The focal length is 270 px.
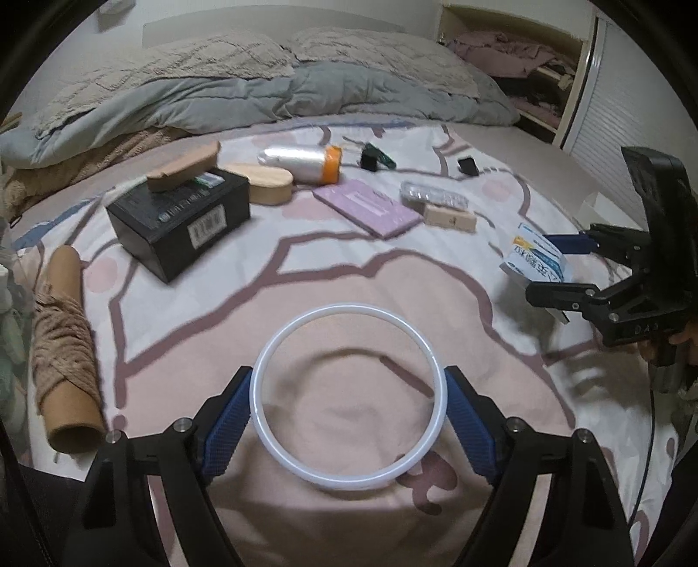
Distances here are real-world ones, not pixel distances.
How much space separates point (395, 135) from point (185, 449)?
47.3 cm

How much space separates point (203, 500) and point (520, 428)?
0.094 metres

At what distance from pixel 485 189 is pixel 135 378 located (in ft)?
1.436

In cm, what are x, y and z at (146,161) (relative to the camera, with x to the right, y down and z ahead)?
(-38.2, -26.3, 35.2)

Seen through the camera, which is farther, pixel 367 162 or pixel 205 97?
pixel 205 97

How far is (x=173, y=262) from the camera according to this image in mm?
162

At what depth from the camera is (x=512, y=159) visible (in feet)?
1.645

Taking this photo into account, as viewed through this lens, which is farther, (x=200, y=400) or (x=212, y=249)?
(x=212, y=249)

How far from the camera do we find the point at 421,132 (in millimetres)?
397

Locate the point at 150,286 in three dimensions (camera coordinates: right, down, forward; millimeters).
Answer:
(-150, -9, 164)

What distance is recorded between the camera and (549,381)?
0.143 metres

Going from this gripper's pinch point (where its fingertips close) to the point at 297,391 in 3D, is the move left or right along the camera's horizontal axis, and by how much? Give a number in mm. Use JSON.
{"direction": "left", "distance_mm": 25}

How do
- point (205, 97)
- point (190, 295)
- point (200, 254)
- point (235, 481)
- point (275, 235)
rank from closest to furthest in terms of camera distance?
point (235, 481), point (190, 295), point (200, 254), point (275, 235), point (205, 97)

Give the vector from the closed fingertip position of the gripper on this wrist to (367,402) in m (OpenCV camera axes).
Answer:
(0.011, 0.019, 0.001)

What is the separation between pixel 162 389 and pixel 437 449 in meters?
0.154

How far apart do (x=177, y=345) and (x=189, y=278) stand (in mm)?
56

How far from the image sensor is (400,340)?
157 mm

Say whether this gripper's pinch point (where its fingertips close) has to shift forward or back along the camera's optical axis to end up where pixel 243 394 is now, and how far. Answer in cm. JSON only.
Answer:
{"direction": "back", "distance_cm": 3.3}

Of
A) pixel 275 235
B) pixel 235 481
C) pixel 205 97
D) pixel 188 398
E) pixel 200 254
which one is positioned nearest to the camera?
pixel 235 481

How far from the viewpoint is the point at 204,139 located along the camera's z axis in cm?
41.2

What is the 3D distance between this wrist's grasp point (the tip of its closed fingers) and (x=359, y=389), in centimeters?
1.6

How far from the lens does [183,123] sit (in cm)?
39.3

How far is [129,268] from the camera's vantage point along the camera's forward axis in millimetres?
174

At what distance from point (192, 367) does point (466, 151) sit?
1.610ft

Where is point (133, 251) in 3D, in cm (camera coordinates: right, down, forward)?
(-17.8, -3.9, 16.9)

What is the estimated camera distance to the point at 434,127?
1.351 ft

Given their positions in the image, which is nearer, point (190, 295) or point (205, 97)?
point (190, 295)
